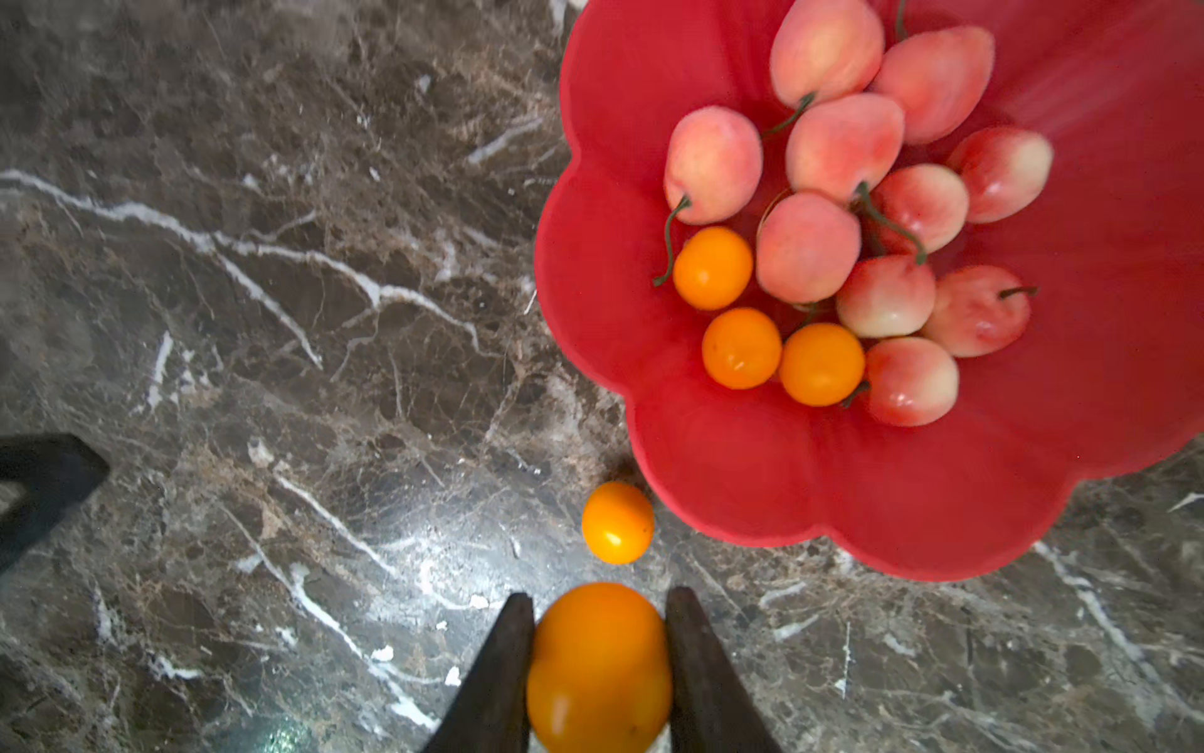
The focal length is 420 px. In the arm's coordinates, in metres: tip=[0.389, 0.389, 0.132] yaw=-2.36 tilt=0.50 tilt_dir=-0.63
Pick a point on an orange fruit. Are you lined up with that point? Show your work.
Orange fruit: at (597, 666)
Going straight down, the gripper lands at: (602, 615)
Error right in the image ~ 0.001 m
Error up in the image ~ 0.000 m
Image right, in the arm's axes = (cos(yaw), sin(yaw)) = (cos(-2.36), sin(-2.36)) = (-0.710, -0.704)
Image up, in the arm's axes = (-sin(yaw), cos(yaw)) = (0.704, -0.710)
Move = error right * image right + error up * image up = 0.001 * (-0.710, -0.704) + 0.000 * (0.704, -0.710) = (-0.001, -0.001) m
Goal = tip + move = (0.389, 0.389) + (-0.001, -0.001) = (0.388, 0.388) m
Length of the move = sqrt((-0.001)**2 + (-0.001)**2) = 0.001 m
Lined up (within 0.02 m)? 0.001 < 0.02, so yes
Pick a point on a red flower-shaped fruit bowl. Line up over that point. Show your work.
Red flower-shaped fruit bowl: at (750, 469)
Going straight down, the gripper lands at: (602, 615)
Error right in the image ~ 0.054 m
Error up in the image ~ 0.017 m
Image right, in the arm's axes = (cos(yaw), sin(yaw)) = (cos(-2.36), sin(-2.36)) = (-0.710, -0.704)
Image up, in the arm's axes = (-sin(yaw), cos(yaw)) = (0.704, -0.710)
Move = error right * image right + error up * image up = 0.054 * (-0.710, -0.704) + 0.017 * (0.704, -0.710) = (-0.026, -0.050) m
Goal = tip + move = (0.389, 0.389) + (-0.026, -0.050) = (0.363, 0.339) m
Length of the move = sqrt((-0.026)**2 + (-0.050)**2) = 0.056 m
Lined up before moving (within 0.02 m)? 0.056 >= 0.02, so no
